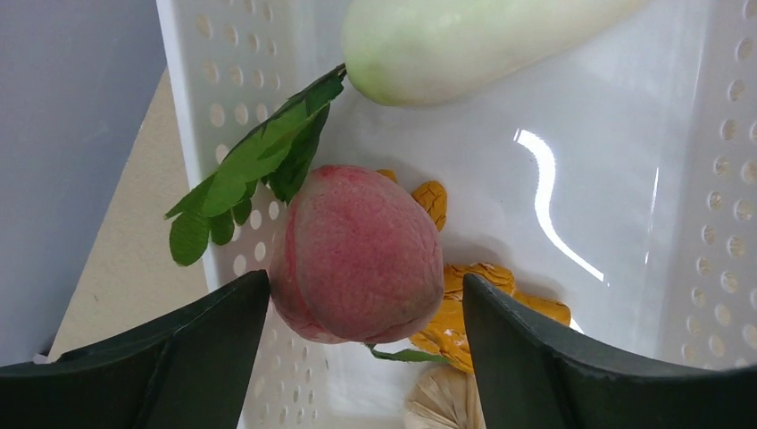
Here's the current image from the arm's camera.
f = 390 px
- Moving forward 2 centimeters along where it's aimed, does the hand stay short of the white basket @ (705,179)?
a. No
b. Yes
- b
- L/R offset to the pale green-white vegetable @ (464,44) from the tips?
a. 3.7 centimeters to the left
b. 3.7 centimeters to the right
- b
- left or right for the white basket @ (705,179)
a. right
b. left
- a
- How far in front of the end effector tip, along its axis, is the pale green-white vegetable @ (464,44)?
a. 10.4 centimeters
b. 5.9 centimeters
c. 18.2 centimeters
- b
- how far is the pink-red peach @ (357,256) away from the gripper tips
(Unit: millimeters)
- 22 millimeters
